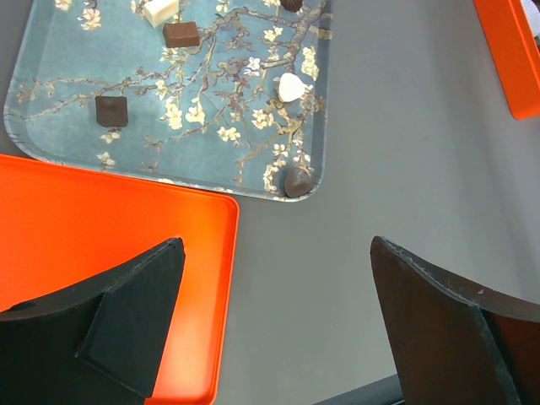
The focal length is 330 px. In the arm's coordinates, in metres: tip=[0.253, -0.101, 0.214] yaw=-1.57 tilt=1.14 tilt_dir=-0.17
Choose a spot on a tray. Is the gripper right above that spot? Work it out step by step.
Tray: pixel (211, 126)
Spot straight below the gripper: (211, 267)
Error right in the picture ≈ -0.008 m
Error up in the picture ≈ 0.146 m
Picture right, in the arm's axes = (cos(yaw), sin(yaw)) = (cos(-1.57), sin(-1.57)) = (0.001, -1.000)
Picture up, in the arm's axes = (-sin(yaw), cos(yaw)) = (1.000, 0.001)
Move = error right × picture right + error up × picture up = -0.008 × (0.001, -1.000) + 0.146 × (1.000, 0.001) = (0.146, 0.008) m
Target = tip + move = (0.253, -0.101) + (0.146, 0.008) = (0.399, -0.093) m
Length of the move = √(0.146² + 0.008²) = 0.146 m
Lined up (within 0.02 m)? 0.146 ≥ 0.02, so no
